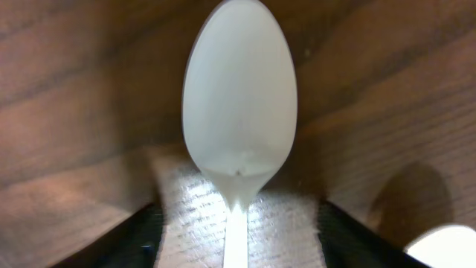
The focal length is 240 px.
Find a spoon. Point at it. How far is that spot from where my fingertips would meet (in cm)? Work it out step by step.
Where the fingertips would meet: pixel (235, 221), depth ≈ 9.5 cm
Spoon: pixel (240, 100), depth ≈ 7.2 cm
Forward = object depth - fingertip depth = 7.2 - 9.5 = -2.3 cm
Right of the fingertips ≈ 0.2 cm
Down from the fingertips ≈ -4.5 cm
Total distance = sqrt(forward^2 + right^2 + down^2) = sqrt((-2.3)^2 + 0.2^2 + (-4.5)^2) = 5.1 cm
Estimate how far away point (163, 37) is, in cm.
7.4
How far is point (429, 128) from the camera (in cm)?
8.3
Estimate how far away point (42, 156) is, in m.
0.088
